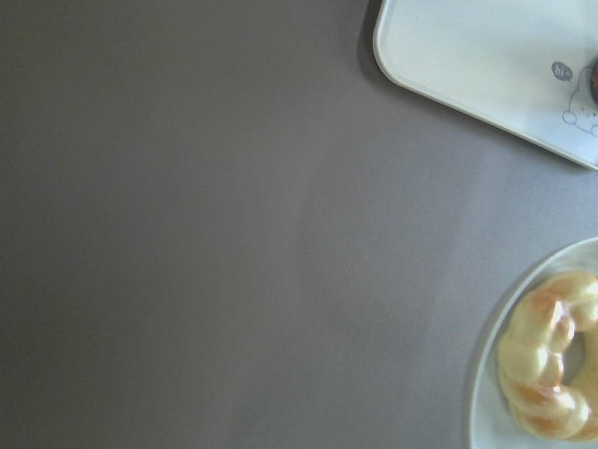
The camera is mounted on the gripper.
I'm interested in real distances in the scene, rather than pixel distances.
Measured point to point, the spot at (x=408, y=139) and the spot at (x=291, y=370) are 21.0 centimetres apart.
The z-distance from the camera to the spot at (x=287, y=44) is 34.3 centimetres.
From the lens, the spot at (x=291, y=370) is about 36.3 centimetres away.
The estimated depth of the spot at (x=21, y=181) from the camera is 28.9 centimetres.
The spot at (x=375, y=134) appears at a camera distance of 37.4 centimetres.
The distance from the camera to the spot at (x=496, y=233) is 42.7 centimetres.
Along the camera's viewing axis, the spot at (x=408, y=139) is 38.5 centimetres out.
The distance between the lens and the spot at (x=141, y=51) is 30.8 centimetres.
